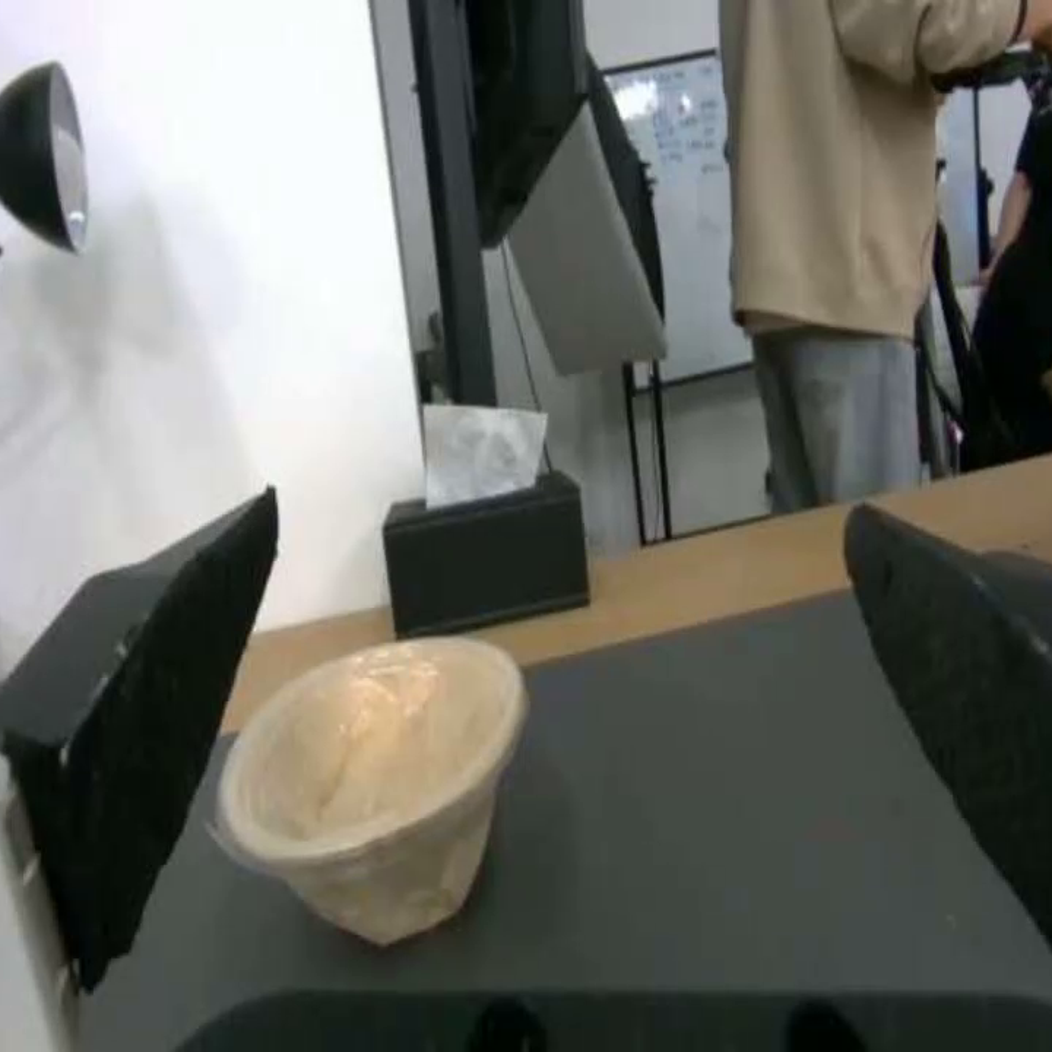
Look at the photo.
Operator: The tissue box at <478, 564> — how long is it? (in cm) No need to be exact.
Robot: It measures roughly 20cm.
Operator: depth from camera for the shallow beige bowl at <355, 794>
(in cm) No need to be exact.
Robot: The camera is 40cm from the shallow beige bowl at <355, 794>.
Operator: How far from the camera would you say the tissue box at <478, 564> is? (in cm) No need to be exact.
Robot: Roughly 71cm.
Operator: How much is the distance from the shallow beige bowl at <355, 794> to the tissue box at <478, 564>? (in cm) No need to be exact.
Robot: Roughly 32cm.
